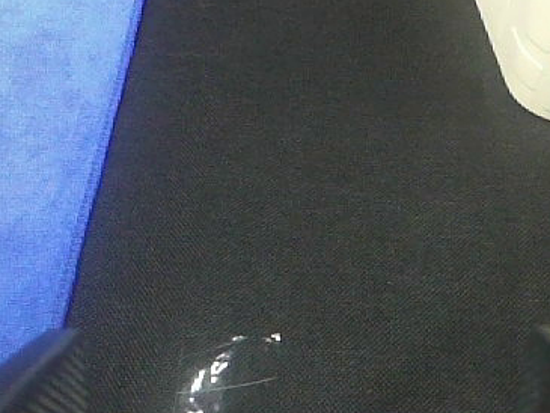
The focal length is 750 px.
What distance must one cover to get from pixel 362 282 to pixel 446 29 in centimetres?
19.0

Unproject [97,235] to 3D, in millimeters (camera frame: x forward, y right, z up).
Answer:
(395, -92, -15)

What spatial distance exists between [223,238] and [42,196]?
100 mm

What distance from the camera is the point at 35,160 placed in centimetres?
42.0

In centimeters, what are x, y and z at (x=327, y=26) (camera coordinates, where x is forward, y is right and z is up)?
(47.8, 3.4, 11.5)

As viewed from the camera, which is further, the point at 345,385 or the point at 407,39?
the point at 407,39

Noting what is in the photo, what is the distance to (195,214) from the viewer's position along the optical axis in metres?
0.40

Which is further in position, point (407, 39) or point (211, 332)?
point (407, 39)

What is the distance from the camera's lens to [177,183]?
41.2 cm

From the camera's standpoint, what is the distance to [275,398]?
0.35 meters

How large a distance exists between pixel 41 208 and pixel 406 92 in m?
0.22

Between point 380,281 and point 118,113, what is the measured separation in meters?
0.18

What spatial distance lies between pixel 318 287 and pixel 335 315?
0.02 metres

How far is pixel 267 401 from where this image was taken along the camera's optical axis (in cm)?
34.8

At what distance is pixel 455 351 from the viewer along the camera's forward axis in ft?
1.18

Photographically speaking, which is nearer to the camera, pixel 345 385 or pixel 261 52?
pixel 345 385

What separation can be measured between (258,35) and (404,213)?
0.15m

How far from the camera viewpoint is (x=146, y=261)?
1.266 feet

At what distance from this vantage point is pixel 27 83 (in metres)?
0.45

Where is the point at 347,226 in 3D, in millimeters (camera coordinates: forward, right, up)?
(397, 38, -11)

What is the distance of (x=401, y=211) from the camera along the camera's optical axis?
0.40m
